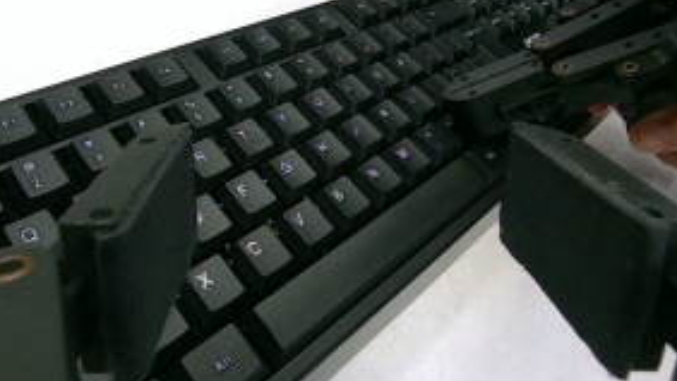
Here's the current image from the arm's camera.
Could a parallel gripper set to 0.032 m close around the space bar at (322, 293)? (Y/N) Y
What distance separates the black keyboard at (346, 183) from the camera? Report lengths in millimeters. 188 mm
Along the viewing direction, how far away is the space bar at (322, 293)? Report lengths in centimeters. 15.9 cm
